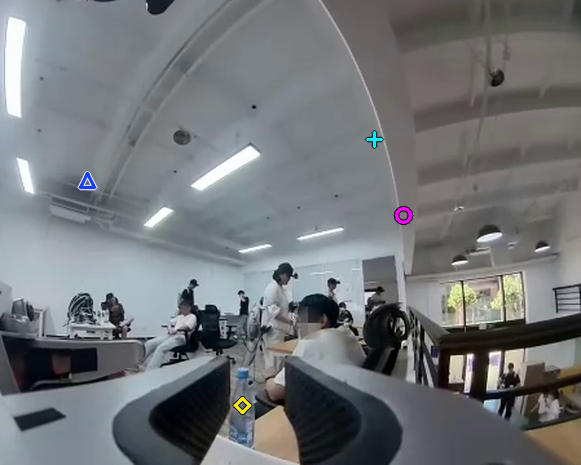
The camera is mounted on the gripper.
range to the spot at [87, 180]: 2.8 meters
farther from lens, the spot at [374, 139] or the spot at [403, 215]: The spot at [374, 139]
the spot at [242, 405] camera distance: 0.3 meters
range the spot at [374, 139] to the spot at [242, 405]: 3.7 meters
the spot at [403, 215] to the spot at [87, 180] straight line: 5.6 meters
